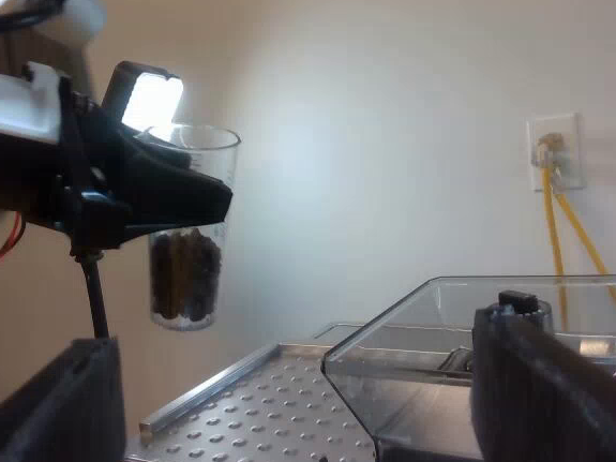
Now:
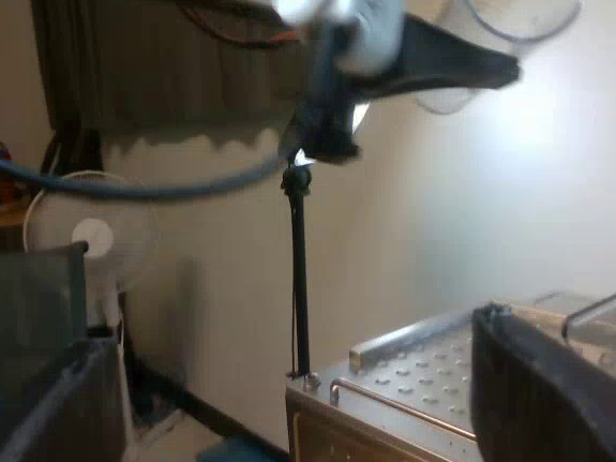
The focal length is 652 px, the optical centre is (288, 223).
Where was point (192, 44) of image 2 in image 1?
out of view
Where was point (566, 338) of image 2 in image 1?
[323, 374]
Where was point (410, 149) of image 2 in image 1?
hidden
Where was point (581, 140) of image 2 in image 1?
[347, 178]
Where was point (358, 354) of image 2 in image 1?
[149, 425]
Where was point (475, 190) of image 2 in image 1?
[264, 233]
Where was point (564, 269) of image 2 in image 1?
[351, 296]
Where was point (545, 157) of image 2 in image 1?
[320, 195]
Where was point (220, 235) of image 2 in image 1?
[9, 315]
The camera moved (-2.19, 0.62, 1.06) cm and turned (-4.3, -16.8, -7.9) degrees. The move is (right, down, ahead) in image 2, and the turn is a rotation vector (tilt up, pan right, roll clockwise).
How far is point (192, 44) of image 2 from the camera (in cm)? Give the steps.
In image 1: out of view, so can't triangulate
Estimated depth ≈ 204.0 cm
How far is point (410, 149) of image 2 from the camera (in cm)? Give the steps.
In image 1: hidden, so can't triangulate
Estimated depth ≈ 147.6 cm
